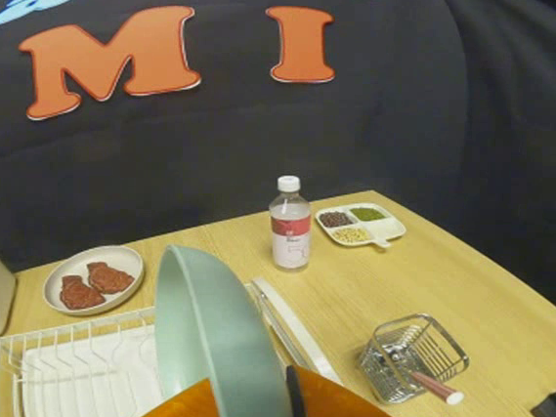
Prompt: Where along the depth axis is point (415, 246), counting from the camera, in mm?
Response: 583 millimeters from the camera.

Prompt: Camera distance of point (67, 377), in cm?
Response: That's 29.7 centimeters.

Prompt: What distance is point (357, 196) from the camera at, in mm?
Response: About 830 millimeters from the camera.

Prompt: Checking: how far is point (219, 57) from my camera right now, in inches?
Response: It's 24.0 inches away.

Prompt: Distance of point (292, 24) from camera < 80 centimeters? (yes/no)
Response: yes

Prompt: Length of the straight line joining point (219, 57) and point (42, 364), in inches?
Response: It comes to 28.4 inches.

